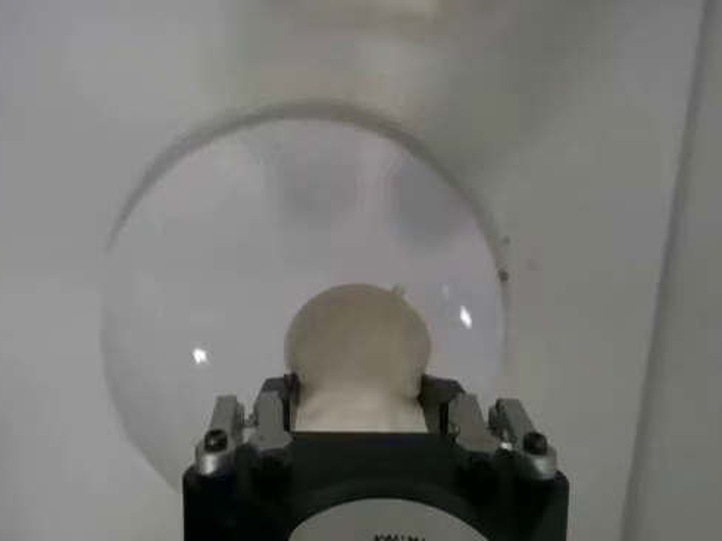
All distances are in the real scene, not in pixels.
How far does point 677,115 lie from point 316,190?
11.89 inches

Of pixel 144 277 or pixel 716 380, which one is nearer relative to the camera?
pixel 144 277

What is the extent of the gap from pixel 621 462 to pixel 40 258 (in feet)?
1.624

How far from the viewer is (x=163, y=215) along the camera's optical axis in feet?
1.110

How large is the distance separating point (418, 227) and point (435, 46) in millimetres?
140

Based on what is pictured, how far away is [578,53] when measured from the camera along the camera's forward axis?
389 millimetres

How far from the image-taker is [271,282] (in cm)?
36.3

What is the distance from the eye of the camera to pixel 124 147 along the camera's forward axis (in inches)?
13.61

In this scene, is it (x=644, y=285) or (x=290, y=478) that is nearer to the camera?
(x=290, y=478)

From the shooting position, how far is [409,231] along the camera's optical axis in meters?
0.374

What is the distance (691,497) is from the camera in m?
0.419

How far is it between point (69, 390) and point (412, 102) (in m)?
0.340

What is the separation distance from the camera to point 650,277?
0.410 metres

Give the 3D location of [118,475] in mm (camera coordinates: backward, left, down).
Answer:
(-358, 187, 158)

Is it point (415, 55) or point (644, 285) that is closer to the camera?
point (415, 55)

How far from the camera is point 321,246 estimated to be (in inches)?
14.41

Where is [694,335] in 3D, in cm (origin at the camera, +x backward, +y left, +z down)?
(-41.9, -28.2, 5.5)

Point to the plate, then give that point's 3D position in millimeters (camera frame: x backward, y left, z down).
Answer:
(184,296), at (-352, 132, 19)
